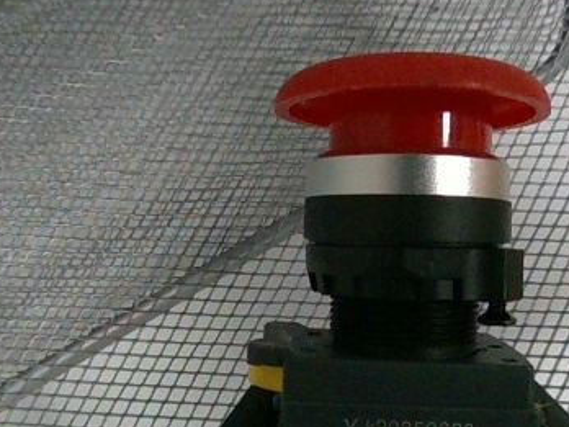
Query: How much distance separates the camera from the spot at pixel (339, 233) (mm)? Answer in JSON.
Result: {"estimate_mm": 82}
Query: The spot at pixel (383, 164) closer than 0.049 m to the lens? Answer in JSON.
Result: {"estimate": false}
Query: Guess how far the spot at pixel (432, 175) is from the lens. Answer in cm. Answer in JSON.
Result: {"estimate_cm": 7.8}
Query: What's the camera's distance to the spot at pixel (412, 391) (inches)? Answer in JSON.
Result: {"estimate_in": 3.0}
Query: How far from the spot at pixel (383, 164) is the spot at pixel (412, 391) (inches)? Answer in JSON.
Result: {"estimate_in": 1.1}
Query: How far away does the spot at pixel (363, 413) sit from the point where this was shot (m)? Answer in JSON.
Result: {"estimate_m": 0.076}
